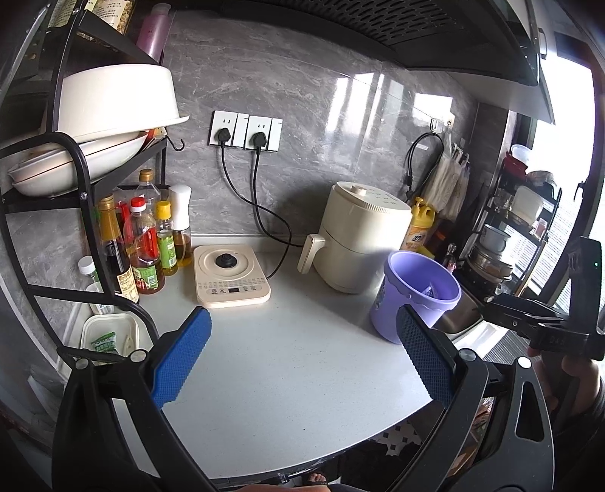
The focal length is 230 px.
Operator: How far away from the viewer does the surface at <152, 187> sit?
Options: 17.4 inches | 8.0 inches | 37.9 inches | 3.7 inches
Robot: 17.4 inches
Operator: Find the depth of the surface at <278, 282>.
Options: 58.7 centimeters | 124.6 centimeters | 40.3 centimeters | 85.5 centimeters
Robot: 58.7 centimeters
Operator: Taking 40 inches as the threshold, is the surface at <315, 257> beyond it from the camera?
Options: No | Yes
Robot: No
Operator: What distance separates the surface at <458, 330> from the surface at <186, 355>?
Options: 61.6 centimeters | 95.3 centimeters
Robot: 95.3 centimeters
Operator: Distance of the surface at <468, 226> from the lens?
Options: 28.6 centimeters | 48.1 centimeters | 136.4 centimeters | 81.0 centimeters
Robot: 81.0 centimeters
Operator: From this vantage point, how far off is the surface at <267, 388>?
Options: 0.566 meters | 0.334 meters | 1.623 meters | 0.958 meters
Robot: 0.334 meters
